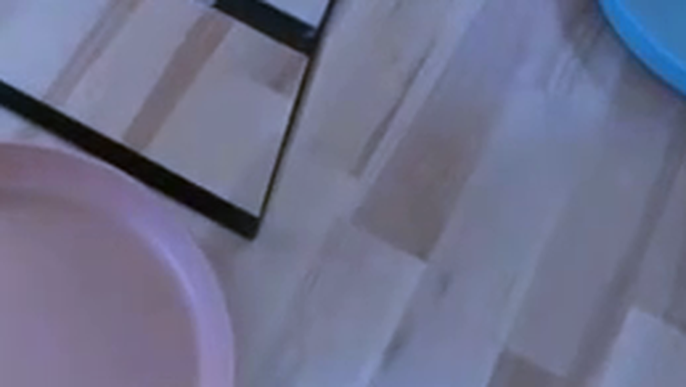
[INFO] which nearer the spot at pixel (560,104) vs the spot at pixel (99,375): The spot at pixel (99,375).
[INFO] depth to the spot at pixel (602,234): 420 mm.
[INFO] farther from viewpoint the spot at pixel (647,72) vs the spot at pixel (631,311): The spot at pixel (647,72).
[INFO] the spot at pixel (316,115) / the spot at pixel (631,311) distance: 167 mm.
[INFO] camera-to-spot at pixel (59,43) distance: 401 mm.
